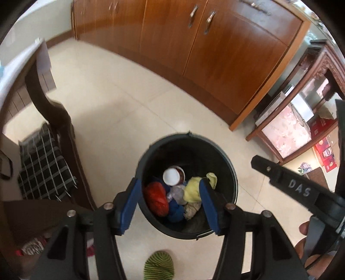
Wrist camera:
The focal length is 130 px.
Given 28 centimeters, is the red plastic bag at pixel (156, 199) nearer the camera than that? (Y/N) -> N
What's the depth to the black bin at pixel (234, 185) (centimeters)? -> That's 28.5 centimeters.
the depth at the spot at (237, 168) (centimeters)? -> The depth is 59.4 centimeters.
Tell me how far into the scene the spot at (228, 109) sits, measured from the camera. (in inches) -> It's about 25.1 inches away.
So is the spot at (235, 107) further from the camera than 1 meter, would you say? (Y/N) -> N
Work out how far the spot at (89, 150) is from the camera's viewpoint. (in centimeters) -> 49.7 centimeters from the camera.
